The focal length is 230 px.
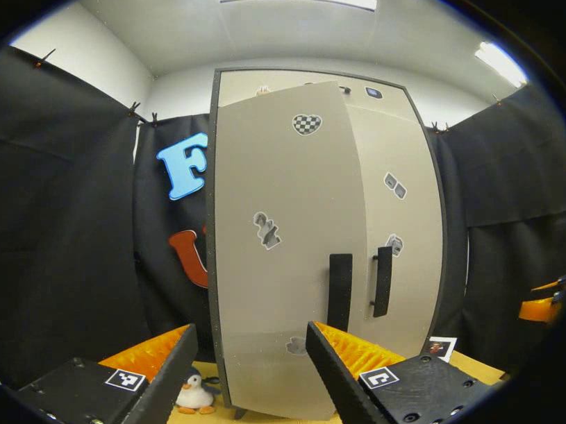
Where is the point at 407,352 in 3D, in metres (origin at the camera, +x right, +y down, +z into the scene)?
(0.320, 0.369, 0.377)

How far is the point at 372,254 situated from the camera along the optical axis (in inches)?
15.18

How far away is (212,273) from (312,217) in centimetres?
20.7

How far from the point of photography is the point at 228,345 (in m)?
0.350

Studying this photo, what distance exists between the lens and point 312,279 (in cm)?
35.3

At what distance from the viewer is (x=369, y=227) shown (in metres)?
0.391

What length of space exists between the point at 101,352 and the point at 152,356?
93.9 centimetres

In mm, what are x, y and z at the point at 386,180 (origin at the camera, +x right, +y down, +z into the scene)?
(208, -75, 414)

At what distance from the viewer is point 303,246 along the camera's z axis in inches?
14.25

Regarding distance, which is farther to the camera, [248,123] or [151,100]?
[151,100]

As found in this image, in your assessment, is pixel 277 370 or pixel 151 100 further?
pixel 151 100

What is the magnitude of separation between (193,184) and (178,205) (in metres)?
0.131

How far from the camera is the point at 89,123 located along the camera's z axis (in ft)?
1.847

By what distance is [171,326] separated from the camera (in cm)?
89.3

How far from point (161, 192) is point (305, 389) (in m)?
1.037

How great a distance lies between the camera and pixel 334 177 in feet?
1.215

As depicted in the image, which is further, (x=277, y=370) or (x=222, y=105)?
(x=222, y=105)

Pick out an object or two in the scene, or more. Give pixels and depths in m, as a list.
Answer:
- cabinet (325,246): 0.357 m
- toy penguin (194,394): 0.425 m
